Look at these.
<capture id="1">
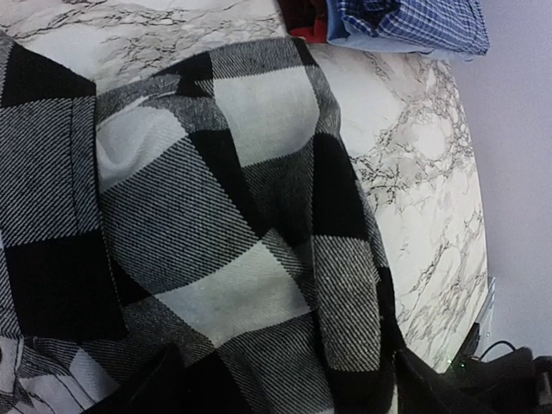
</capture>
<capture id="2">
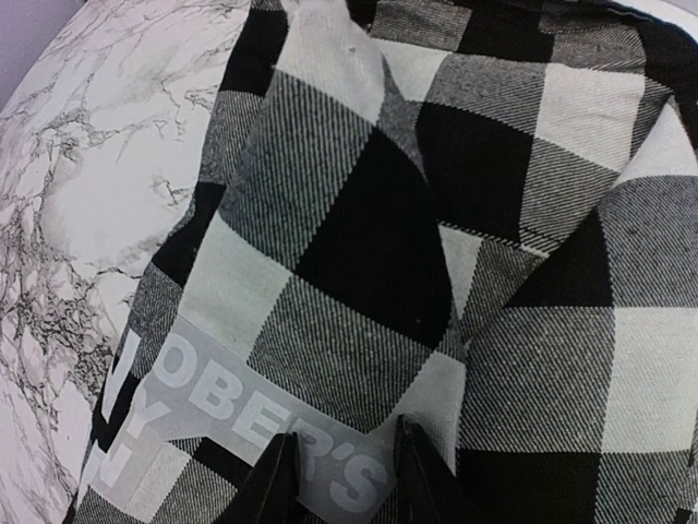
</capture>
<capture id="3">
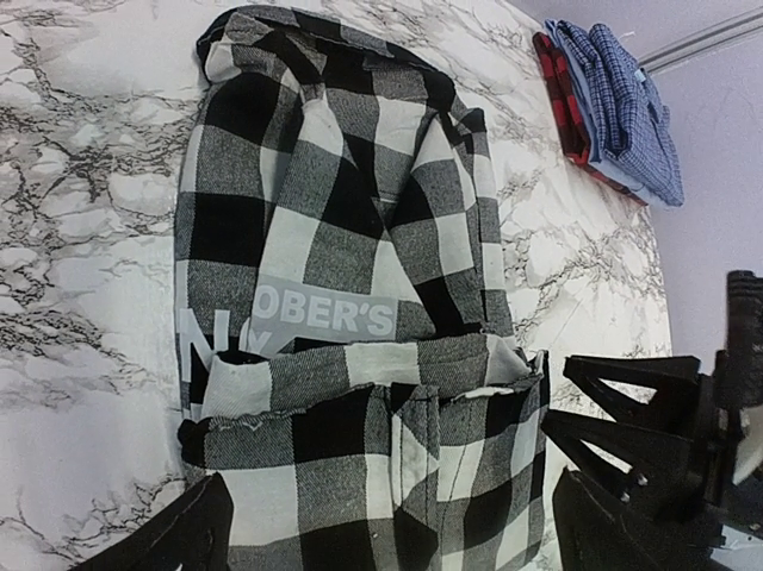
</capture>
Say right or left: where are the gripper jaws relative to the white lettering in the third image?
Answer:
Right.
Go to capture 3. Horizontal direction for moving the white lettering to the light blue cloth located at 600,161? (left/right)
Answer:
Right.
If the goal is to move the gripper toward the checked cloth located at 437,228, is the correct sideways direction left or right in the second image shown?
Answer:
Right.
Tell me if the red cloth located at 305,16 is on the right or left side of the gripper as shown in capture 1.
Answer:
Right.
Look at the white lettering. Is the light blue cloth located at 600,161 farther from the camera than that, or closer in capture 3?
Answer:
Farther.
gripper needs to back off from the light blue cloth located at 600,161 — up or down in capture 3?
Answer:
Down.
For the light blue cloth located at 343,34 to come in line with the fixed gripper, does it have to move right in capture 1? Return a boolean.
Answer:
False
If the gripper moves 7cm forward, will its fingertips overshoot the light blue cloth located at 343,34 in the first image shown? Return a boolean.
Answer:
False
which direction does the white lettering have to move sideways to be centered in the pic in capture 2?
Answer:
Right.
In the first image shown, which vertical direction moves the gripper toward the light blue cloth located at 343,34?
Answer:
Up.
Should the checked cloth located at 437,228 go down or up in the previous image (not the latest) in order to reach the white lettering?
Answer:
Down.
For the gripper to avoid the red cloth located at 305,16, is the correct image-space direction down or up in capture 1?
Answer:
Down.
